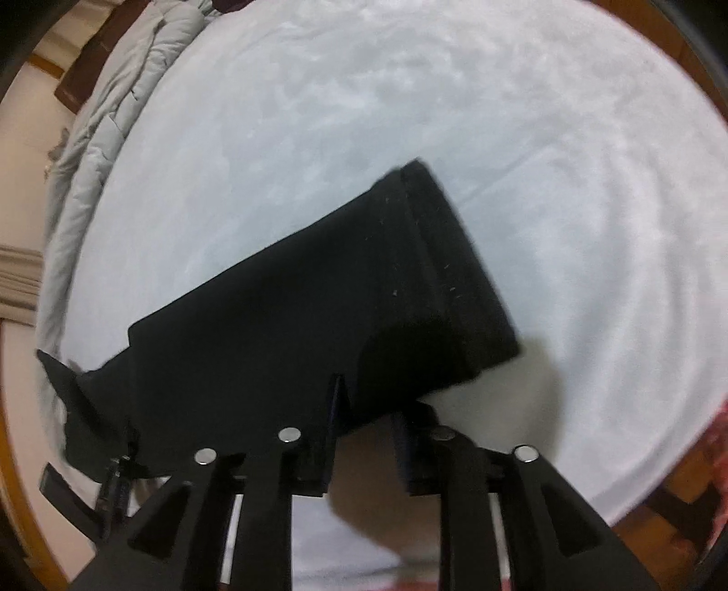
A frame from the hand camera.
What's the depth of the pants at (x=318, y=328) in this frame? About 14.9 cm from the camera.
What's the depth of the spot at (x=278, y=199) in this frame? About 18.7 cm from the camera.
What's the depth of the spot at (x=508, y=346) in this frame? About 11.7 cm from the camera.
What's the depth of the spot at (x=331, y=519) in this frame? About 13.8 cm from the camera.
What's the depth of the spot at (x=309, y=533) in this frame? About 14.2 cm from the camera.
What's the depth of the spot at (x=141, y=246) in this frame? About 29.0 cm from the camera.
